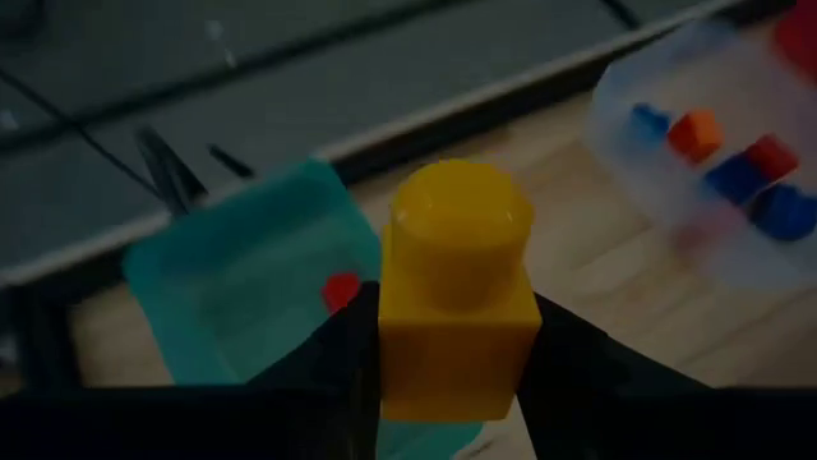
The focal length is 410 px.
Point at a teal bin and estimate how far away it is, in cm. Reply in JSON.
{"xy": [244, 288], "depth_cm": 28.7}
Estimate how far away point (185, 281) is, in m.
0.277
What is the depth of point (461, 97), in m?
0.344
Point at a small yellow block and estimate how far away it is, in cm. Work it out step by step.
Position in the image: (458, 288)
Edge pixels: (381, 291), (532, 291)
Apparent size = 532 - 381 = 151 px
True size ≈ 3.0 cm
Distance = focal length · true size / apparent size = 410 · 3.0 / 151 = 8.1 cm
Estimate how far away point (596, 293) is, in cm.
29.6
